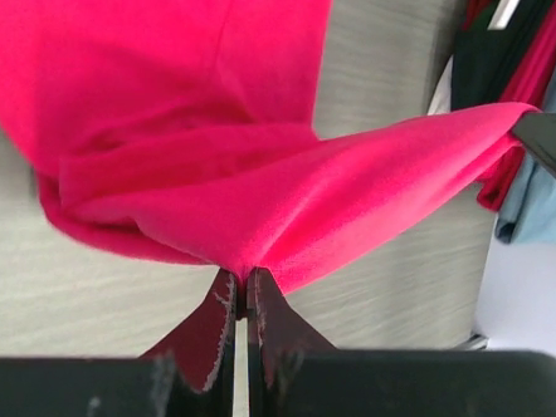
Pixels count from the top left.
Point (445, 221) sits 59.8 cm from the camera.
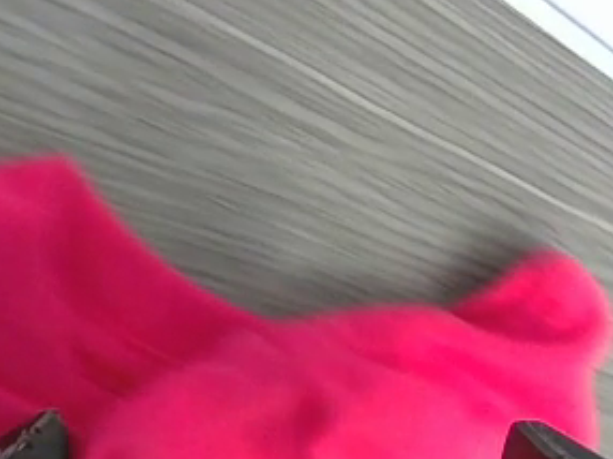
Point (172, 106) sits 17.6 cm from the camera.
